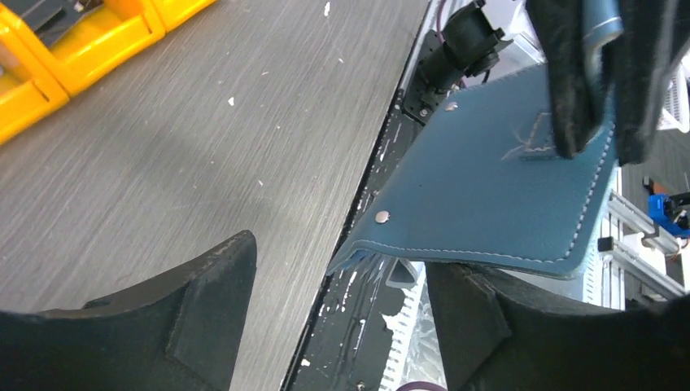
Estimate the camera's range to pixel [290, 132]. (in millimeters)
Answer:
~447 mm
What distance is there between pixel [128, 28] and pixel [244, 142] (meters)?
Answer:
~0.157 m
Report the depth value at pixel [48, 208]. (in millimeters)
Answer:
~312 mm
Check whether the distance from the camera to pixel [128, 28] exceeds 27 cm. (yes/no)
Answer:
Yes
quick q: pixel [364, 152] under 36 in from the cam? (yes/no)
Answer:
Yes
